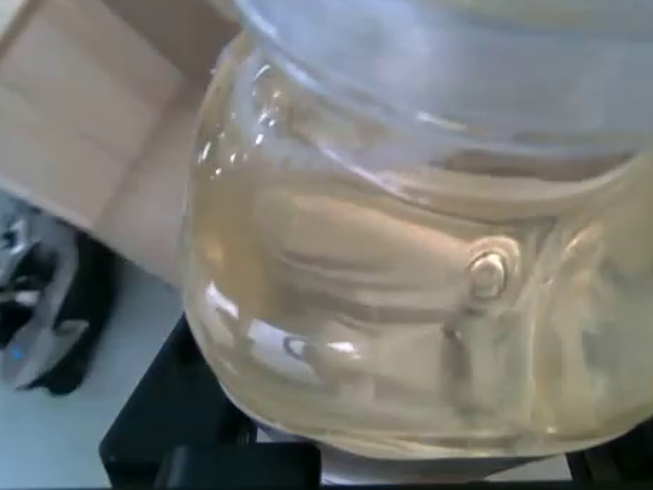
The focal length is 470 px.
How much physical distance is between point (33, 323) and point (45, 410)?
1.042 ft

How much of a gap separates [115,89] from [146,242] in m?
0.279

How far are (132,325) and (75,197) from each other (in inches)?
36.99

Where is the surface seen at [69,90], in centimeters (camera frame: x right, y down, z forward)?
(-40.7, -24.6, 75.9)

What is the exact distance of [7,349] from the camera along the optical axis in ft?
5.692

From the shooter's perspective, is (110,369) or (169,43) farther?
(110,369)

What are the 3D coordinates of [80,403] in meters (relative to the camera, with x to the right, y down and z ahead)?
(-0.839, 0.544, 1.641)

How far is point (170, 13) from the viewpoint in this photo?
0.820 metres

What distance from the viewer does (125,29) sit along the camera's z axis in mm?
784

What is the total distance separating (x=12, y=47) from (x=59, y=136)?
137 millimetres

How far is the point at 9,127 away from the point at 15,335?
4.287 ft

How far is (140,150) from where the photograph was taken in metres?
0.860

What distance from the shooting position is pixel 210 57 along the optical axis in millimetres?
853

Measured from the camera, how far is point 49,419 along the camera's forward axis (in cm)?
169.6

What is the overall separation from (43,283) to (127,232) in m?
1.176

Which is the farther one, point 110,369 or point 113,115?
point 110,369

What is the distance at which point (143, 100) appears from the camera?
0.845 meters

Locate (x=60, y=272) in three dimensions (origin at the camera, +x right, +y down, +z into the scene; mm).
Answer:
(-946, 96, 1714)

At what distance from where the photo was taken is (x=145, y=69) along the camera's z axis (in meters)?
0.828

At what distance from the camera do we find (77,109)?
77.8 cm

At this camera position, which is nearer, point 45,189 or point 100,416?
point 45,189
